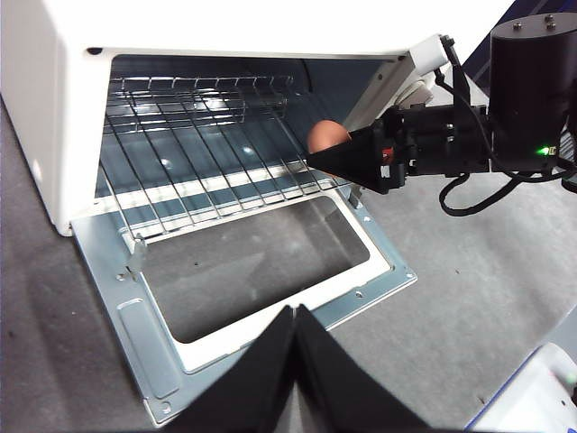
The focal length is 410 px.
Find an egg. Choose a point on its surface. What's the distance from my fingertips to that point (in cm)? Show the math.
Where the fingertips would meet: pixel (298, 315), depth ≈ 12.3 cm
Egg: pixel (326, 137), depth ≈ 39.8 cm
Ahead = object depth - fingertip depth = 39.8 - 12.3 = 27.5 cm
Right of the fingertips ≈ 3.0 cm
Down from the fingertips ≈ -10.7 cm
Distance = √(ahead² + right² + down²) = √(27.5² + 3.0² + (-10.7)²) = 29.7 cm
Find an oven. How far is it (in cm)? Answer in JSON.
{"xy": [53, 108], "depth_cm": 23.1}
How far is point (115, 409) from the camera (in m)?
0.288
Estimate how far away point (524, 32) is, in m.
0.264
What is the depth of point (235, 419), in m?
0.069
